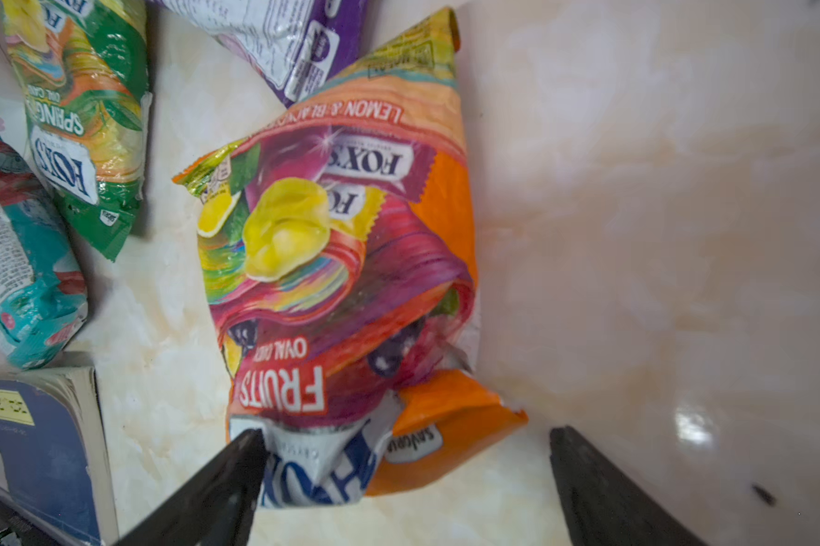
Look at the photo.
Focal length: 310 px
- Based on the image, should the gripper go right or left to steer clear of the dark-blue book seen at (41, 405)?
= right
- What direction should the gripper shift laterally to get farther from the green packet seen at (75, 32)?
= right
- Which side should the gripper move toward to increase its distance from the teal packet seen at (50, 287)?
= right
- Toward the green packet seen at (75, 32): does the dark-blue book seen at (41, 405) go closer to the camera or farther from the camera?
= closer
